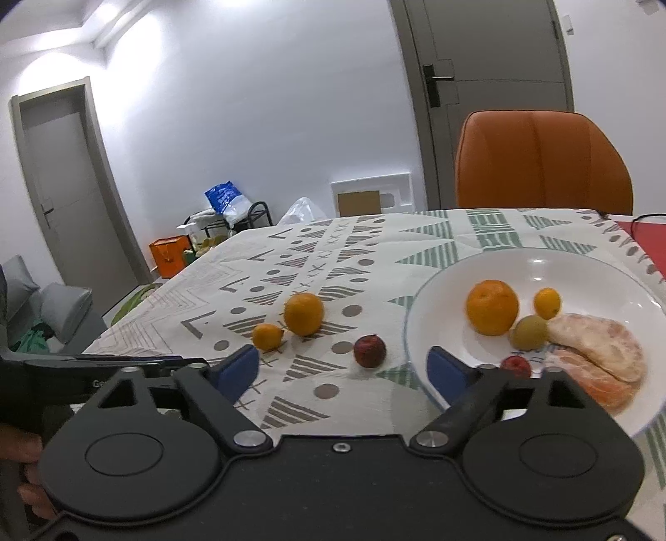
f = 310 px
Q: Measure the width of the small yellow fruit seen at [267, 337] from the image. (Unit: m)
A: 0.027 meters
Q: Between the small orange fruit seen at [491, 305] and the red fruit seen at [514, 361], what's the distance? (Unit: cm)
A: 4.9 centimeters
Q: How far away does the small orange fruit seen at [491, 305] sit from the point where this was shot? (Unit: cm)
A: 20.4 centimeters
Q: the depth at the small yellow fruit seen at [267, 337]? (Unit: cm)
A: 26.5 centimeters
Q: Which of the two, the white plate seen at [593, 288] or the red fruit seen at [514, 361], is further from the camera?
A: The white plate
